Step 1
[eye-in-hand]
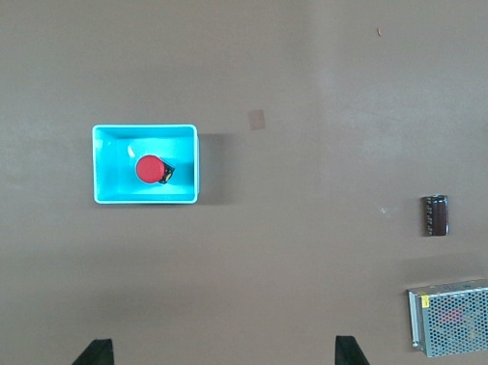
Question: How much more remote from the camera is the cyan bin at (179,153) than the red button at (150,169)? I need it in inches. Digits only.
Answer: 3.1

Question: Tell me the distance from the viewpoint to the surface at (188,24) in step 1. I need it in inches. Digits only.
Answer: 23.1

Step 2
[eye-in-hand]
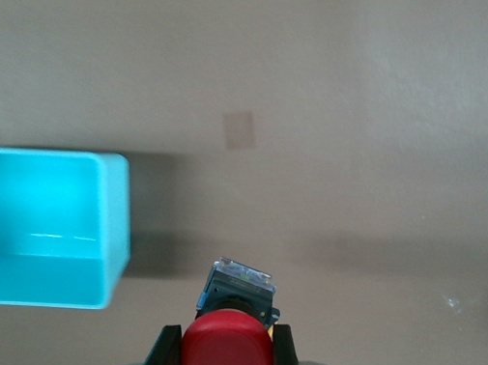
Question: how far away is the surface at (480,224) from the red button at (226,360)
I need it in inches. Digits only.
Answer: 10.8

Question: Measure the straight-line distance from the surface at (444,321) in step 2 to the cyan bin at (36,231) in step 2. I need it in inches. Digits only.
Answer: 14.6

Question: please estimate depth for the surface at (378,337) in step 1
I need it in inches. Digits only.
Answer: 23.1

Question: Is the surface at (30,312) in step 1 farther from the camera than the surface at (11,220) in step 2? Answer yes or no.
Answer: yes

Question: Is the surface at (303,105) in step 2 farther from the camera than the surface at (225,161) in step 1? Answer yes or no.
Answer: no

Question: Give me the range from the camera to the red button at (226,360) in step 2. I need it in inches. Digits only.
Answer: 5.7

